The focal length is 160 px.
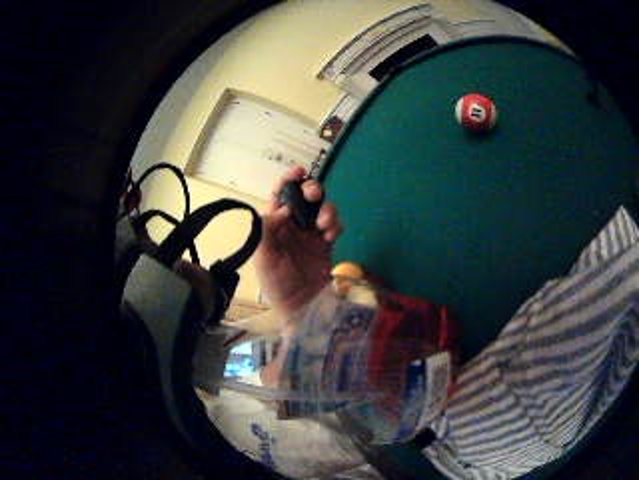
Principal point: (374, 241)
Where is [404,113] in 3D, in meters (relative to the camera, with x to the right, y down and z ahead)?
(0.080, -0.352, 0.351)

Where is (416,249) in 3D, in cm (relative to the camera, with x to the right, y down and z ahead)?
(5.5, 0.9, 21.3)

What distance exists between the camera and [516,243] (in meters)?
0.117

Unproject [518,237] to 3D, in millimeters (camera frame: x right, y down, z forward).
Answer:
(136, -5, 116)

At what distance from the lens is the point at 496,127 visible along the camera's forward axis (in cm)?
14.6

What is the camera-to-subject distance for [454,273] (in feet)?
0.534

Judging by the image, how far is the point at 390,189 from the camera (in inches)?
11.78

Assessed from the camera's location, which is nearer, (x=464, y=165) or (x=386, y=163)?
(x=464, y=165)

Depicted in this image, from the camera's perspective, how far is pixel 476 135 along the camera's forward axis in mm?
172

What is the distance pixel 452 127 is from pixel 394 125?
0.703 ft

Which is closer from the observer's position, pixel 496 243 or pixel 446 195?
pixel 496 243

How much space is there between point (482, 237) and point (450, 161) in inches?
4.98

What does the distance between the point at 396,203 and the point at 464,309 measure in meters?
0.197

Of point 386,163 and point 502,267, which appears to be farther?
point 386,163

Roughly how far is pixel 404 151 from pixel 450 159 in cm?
12.4

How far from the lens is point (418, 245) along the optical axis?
8.38 inches

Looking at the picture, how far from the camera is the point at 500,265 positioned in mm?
125

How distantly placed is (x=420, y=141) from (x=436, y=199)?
0.483ft

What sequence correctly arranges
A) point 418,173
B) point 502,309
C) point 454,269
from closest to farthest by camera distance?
1. point 502,309
2. point 454,269
3. point 418,173

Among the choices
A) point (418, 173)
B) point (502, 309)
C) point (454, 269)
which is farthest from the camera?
point (418, 173)

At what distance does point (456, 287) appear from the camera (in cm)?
15.6

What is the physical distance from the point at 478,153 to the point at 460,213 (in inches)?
3.61

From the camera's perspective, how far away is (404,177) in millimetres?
277
